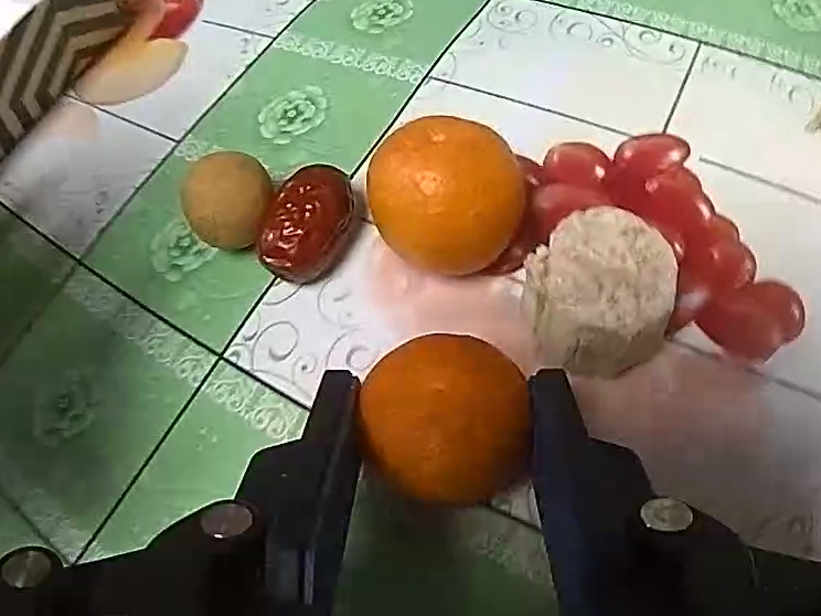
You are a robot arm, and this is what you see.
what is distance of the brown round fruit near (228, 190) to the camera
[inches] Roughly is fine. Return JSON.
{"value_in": 6}
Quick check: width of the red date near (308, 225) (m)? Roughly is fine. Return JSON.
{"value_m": 0.02}
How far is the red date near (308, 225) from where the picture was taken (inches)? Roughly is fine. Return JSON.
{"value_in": 6}
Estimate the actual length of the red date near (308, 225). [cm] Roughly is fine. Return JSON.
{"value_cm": 3}
